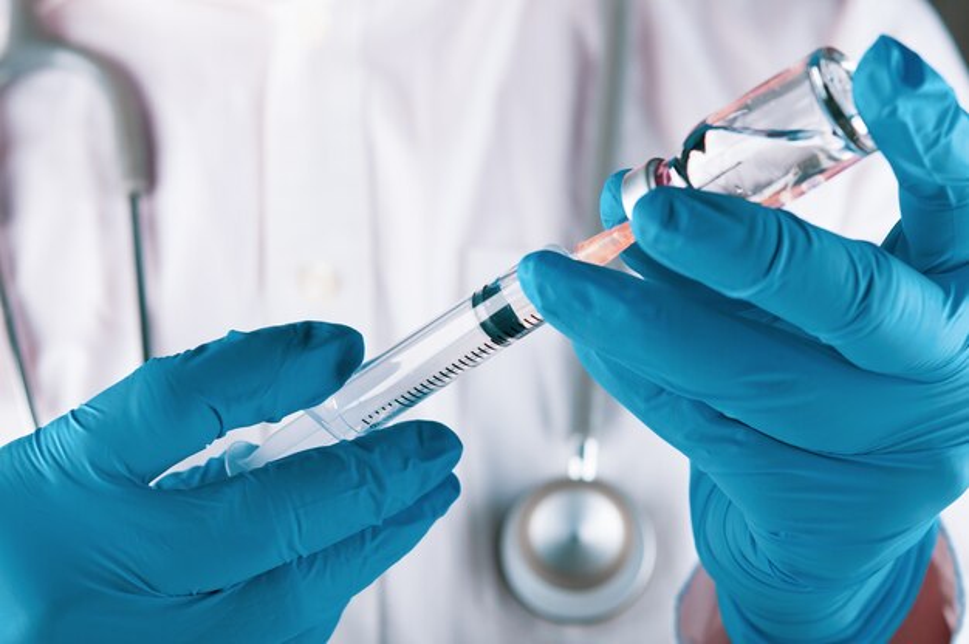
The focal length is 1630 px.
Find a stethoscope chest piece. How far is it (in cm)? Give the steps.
Location: (576, 551)
Edge pixels: (500, 547), (655, 556)
Span in pixels = √((655 - 500)² + (556 - 547)²) = 155 px
Physical span ≈ 4.5 cm
Depth = focal length × physical span / span in pixels = 1630 × 4.5 / 155 = 47.3 cm
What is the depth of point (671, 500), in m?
0.497
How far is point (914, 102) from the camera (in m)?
0.338
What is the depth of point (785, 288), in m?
0.349
